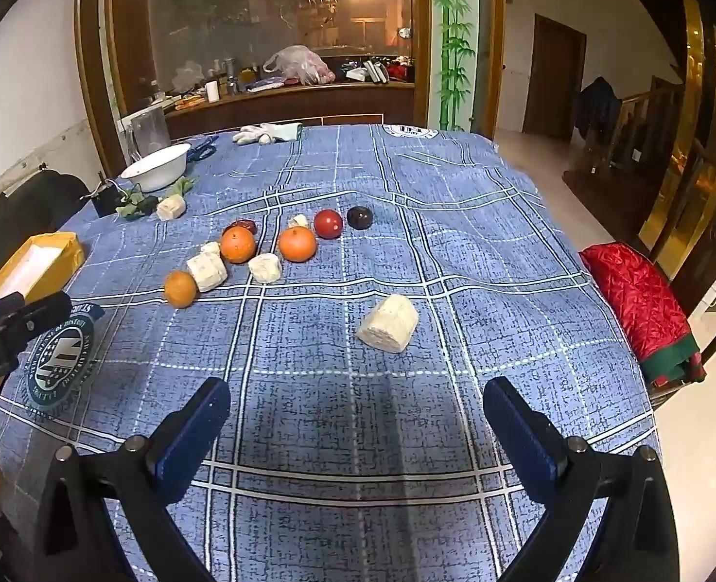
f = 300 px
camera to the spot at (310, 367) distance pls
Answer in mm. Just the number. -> 195
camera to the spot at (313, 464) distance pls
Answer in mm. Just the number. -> 147
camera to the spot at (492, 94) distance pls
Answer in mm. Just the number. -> 777
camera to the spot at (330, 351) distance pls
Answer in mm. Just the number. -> 204
